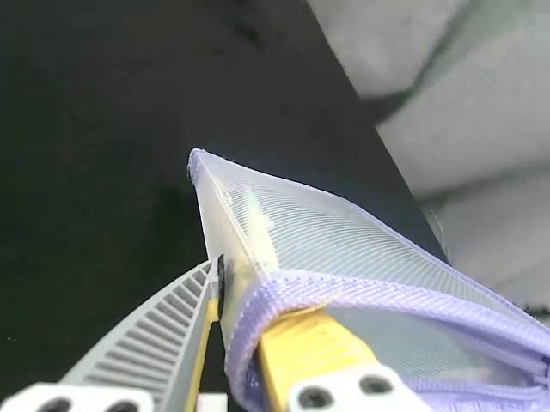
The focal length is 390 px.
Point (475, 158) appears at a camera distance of 59 centimeters.
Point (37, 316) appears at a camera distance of 24 centimeters.
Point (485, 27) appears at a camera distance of 54 centimeters.
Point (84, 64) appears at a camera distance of 31 centimeters.
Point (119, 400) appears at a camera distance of 7 centimeters.
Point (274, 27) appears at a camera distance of 45 centimeters.
